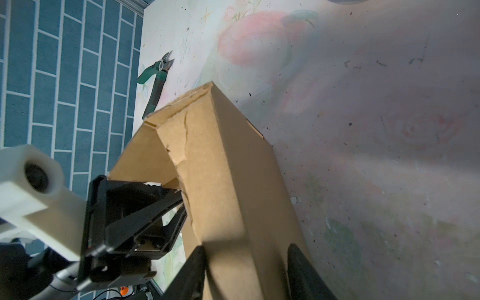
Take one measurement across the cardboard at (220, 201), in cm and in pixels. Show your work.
Real size ≈ 12.6 cm
Endpoints: (151, 113), (287, 285)
Size in pixels = √((287 − 151)² + (285 − 113)²) = 219 px
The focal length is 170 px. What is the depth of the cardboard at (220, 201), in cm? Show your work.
Distance from the camera = focal length × real size ÷ size in pixels = 170 × 12.6 ÷ 219 = 9.8 cm
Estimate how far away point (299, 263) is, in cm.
7.7
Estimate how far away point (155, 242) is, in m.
0.157
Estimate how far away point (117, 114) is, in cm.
58.3
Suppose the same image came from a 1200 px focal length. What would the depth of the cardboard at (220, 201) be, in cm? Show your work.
Distance from the camera = focal length × real size ÷ size in pixels = 1200 × 12.6 ÷ 219 = 69.0 cm
